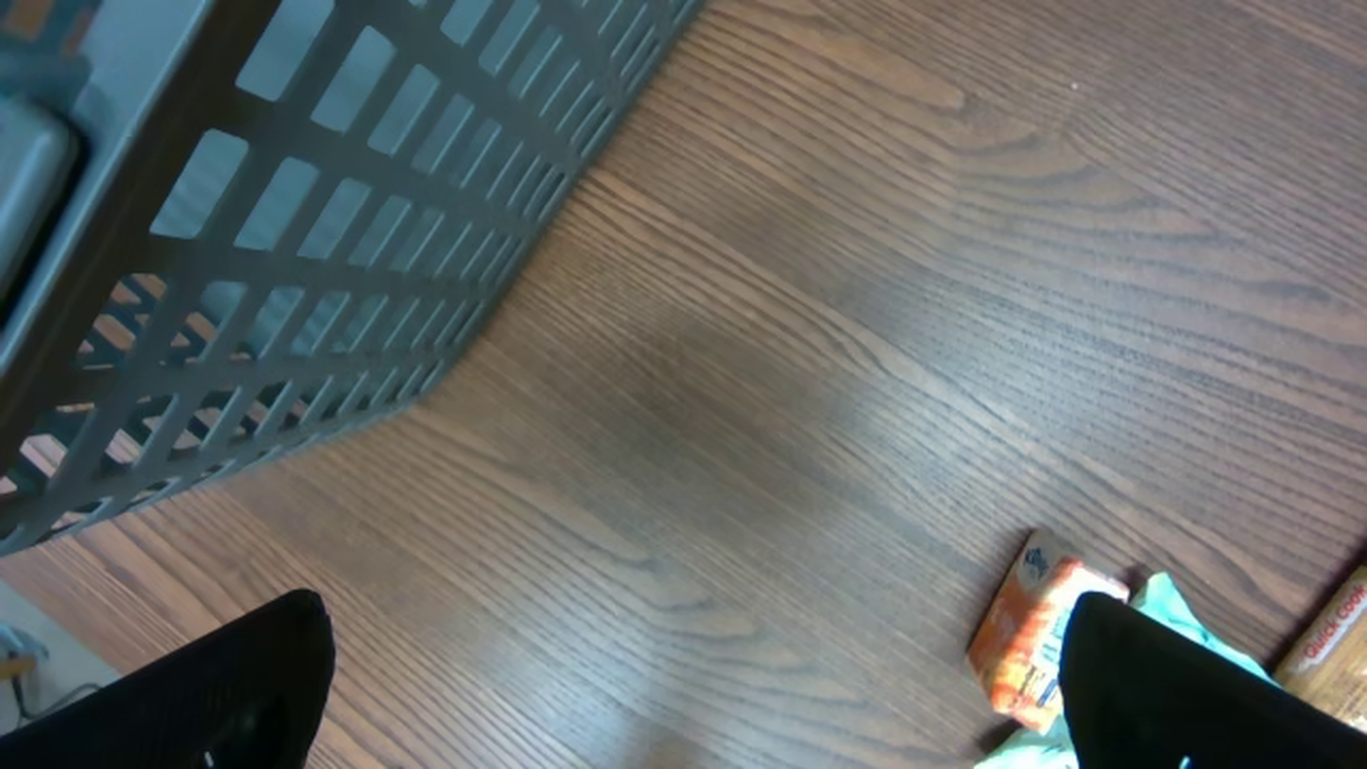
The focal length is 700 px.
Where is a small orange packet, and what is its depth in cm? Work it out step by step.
Location: (1017, 641)
Opposite edges: (995, 711), (1081, 561)
Apparent size = √((1081 - 995)² + (711 - 561)²) = 173 px
Real size ≈ 7.5 cm
Depth = focal length × real size / apparent size = 700 × 7.5 / 173 = 30.3 cm
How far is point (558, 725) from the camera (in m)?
0.388
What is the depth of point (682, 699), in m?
0.375
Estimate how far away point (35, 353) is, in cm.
13.7
